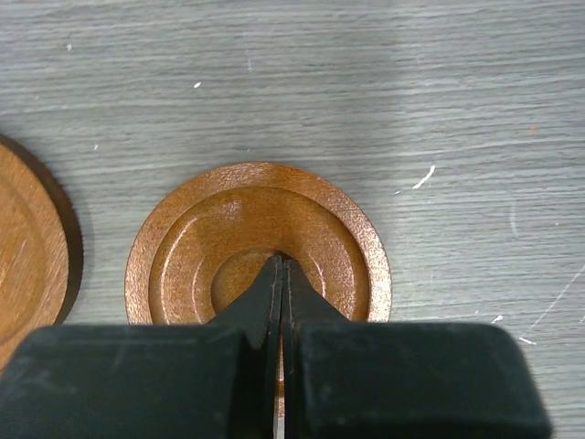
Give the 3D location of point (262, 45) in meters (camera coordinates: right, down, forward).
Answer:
(-0.010, -0.071, 0.143)

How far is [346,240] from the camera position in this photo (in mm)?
146

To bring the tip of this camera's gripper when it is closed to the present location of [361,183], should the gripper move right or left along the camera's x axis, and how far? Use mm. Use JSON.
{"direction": "right", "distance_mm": 33}

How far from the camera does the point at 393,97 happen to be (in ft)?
0.477

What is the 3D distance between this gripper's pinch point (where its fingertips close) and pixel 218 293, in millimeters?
29

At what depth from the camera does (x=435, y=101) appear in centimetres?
14.6

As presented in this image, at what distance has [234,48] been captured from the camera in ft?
0.469

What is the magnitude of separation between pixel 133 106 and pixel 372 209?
0.108 m

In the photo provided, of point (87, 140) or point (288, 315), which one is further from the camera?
point (87, 140)

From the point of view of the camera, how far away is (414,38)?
0.142m

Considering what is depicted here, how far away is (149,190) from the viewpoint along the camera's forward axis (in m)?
0.151

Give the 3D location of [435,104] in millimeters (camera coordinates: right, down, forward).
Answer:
(60, -49, 146)

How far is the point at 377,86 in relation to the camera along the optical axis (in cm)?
14.5

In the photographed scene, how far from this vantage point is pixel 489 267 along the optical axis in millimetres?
156

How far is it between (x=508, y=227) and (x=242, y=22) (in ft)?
0.458

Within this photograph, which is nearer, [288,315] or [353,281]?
[288,315]

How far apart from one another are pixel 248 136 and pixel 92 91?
0.066m

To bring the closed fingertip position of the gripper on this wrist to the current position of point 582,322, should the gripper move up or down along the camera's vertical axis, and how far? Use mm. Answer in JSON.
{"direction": "down", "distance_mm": 26}

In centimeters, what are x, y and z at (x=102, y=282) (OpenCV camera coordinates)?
(-8.2, 2.6, 15.7)

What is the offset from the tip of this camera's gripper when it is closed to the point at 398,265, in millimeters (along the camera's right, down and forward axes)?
(50, 0, 6)

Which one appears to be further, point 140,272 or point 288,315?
point 140,272

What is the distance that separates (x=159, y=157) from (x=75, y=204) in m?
0.042

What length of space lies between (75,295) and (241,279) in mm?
75

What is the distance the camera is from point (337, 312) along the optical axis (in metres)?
0.090
